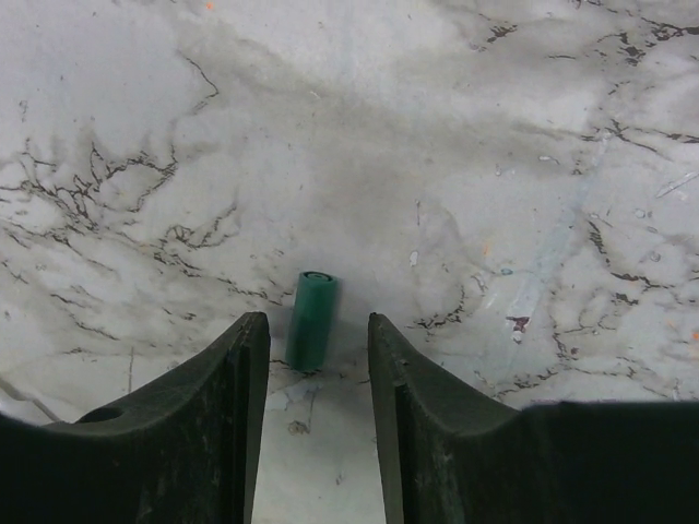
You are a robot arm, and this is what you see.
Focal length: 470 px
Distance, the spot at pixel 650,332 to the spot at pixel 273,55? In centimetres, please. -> Straight-line distance, the spot at pixel 650,332 to the spot at pixel 273,55: 14.0 cm.
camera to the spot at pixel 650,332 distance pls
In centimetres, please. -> From the lens, the spot at pixel 650,332 is about 14.4 cm away.
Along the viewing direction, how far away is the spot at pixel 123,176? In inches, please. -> The distance from the camera to the spot at pixel 123,176 is 6.1 in.
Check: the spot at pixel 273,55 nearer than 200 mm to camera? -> Yes
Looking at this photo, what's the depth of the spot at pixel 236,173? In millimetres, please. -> The estimated depth of the spot at pixel 236,173 from the camera is 149 mm.
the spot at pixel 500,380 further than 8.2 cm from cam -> Yes
